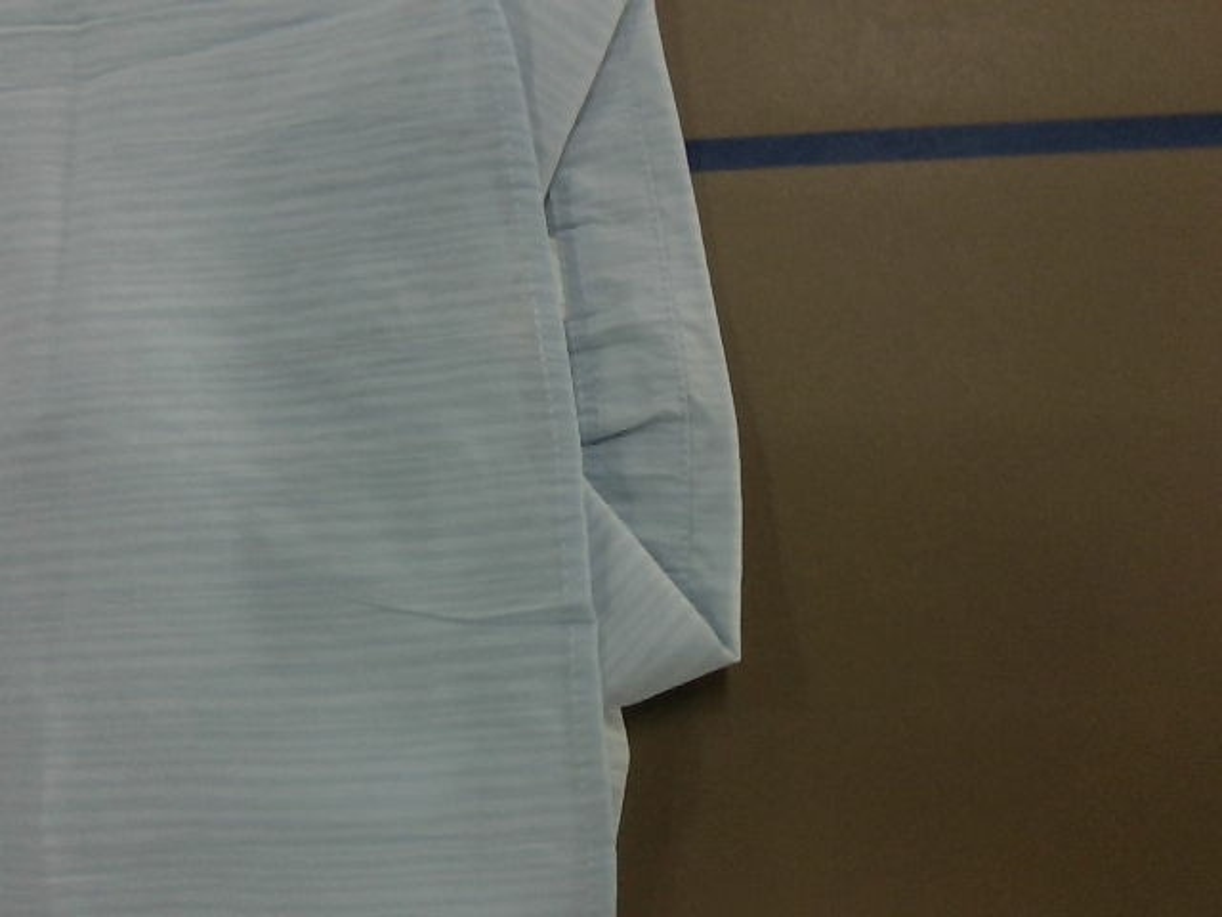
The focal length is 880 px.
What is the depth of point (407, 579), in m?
0.240
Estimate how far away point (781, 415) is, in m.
0.238
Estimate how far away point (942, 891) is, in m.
0.216
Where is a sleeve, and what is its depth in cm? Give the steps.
Pixel: (652, 373)
Endpoints: (608, 47), (685, 680)
Size in pixels = sqrt((685 - 608)^2 + (680 - 47)^2) = 638 px
Real size: about 18.2 cm
Distance = focal length * real size / size in pixels = 880 * 18.2 / 638 = 25.1 cm
